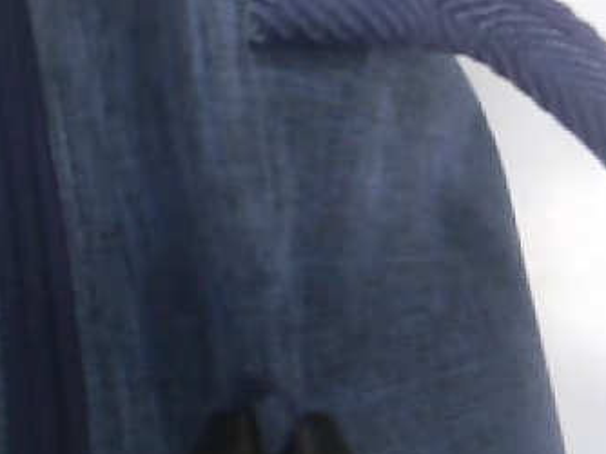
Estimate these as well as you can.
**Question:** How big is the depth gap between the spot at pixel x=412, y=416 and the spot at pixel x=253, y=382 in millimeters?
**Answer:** 21 mm

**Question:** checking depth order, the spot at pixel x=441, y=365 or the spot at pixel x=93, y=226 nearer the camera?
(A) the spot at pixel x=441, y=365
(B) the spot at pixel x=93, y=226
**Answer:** (B)

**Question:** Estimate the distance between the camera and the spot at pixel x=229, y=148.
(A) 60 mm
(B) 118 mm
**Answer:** (B)

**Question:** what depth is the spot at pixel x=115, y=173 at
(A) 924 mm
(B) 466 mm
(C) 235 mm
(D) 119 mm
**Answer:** (D)

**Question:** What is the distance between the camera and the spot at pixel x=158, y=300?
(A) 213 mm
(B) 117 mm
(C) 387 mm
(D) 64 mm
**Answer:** (B)

